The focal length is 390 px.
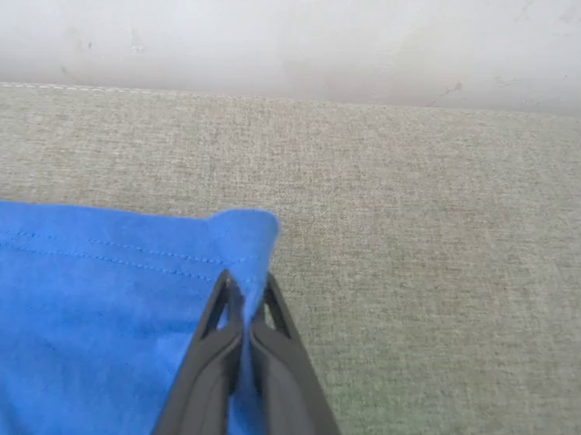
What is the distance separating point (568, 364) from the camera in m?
0.113

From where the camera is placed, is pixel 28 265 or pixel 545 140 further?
pixel 545 140

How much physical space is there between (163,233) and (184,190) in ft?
0.054

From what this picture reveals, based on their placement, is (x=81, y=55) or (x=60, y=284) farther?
(x=81, y=55)

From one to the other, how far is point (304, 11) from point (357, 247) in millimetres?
201

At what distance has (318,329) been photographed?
10.9cm

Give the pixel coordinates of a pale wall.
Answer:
(249, 4)

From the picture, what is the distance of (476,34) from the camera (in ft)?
0.922

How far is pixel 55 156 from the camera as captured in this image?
131 millimetres

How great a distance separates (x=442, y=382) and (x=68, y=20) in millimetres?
309

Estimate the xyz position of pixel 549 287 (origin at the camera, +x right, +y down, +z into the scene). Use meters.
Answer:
(0.080, 0.022, 0.125)

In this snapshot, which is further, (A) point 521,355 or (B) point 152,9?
(B) point 152,9

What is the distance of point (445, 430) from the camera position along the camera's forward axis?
0.328 ft

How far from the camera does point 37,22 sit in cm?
26.3

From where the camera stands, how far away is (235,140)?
5.60 inches

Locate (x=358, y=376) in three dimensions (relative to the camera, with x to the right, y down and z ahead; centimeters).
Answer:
(1.9, 4.4, 10.4)

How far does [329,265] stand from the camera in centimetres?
12.0

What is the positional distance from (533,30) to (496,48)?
23 millimetres
